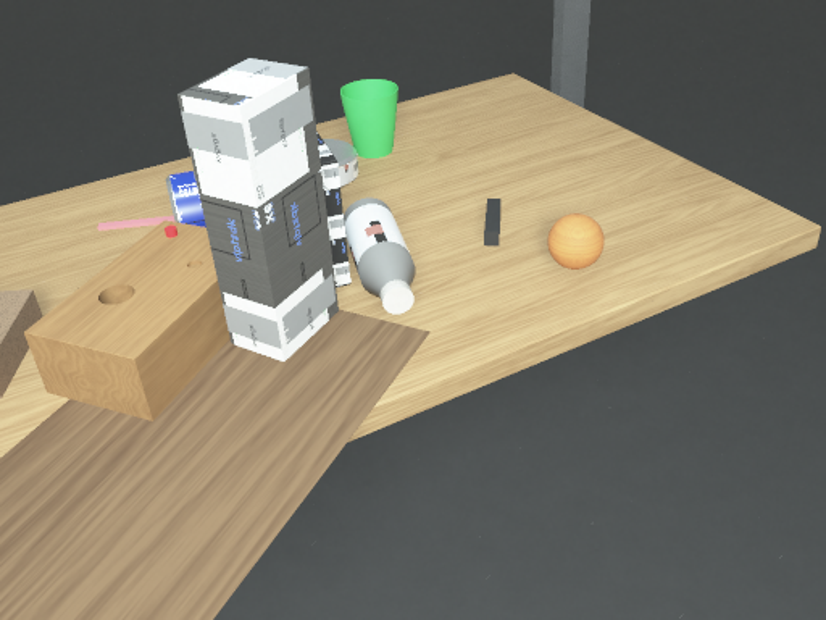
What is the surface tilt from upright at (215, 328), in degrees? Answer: 0 degrees.
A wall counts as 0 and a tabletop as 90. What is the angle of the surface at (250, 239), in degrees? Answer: 0 degrees.
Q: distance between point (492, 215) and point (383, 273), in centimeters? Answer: 19.1 centimeters.
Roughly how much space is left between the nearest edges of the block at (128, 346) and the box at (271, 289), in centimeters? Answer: 0.6 centimeters.
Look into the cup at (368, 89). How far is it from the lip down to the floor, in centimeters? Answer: 8.0 centimeters.
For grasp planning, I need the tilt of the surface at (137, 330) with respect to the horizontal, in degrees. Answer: 0 degrees.
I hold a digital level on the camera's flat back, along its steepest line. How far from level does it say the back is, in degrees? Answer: 55 degrees.
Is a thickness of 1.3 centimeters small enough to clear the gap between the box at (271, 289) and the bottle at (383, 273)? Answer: Yes.
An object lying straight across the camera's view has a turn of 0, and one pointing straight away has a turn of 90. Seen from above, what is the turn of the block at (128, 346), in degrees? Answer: 68 degrees.
